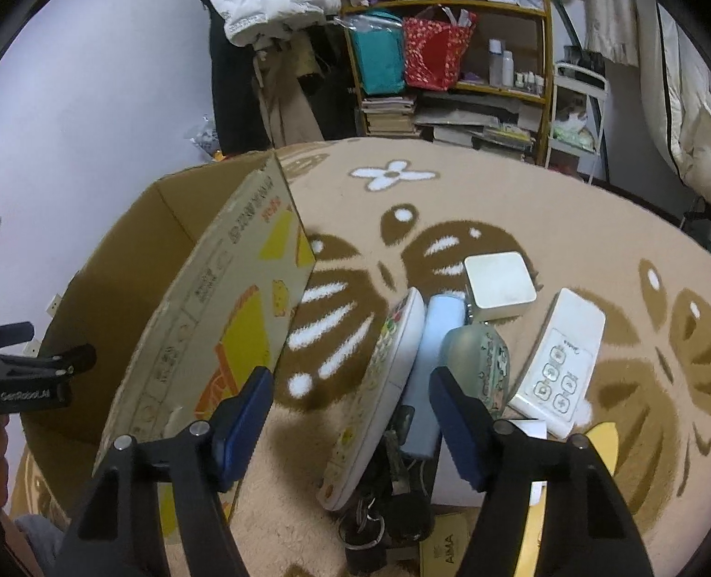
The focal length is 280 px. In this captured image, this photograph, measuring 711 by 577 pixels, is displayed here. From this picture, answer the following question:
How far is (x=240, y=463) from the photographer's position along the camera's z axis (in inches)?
2.60

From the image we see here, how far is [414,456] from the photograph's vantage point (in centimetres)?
13.4

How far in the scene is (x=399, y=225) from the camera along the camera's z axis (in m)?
0.268

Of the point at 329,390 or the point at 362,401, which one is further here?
the point at 329,390

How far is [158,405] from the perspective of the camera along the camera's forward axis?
9.5cm

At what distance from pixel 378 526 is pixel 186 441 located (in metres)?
0.124

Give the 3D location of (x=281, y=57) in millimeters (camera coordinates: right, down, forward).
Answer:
(-257, -824, 736)

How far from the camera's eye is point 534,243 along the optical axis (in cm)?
23.2

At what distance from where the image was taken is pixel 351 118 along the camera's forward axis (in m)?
0.997

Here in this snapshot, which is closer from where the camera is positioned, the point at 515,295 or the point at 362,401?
the point at 362,401

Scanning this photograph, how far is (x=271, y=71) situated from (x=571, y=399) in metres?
1.133

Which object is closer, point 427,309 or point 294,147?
point 427,309

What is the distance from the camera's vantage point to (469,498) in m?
0.109

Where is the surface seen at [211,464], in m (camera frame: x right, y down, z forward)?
(-0.039, 0.047, 0.059)

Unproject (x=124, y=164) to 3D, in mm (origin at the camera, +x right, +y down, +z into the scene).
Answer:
(-859, -476, 726)

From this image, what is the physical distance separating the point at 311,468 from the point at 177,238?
0.246m

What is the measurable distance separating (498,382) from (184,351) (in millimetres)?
166

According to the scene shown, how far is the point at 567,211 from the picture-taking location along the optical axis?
25.8 cm

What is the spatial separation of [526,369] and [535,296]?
0.056 m

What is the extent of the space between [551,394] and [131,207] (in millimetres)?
354

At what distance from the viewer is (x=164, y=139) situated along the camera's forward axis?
0.821 metres

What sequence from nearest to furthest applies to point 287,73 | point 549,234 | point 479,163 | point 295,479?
point 295,479
point 549,234
point 479,163
point 287,73

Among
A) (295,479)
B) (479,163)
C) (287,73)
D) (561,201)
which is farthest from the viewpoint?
(287,73)
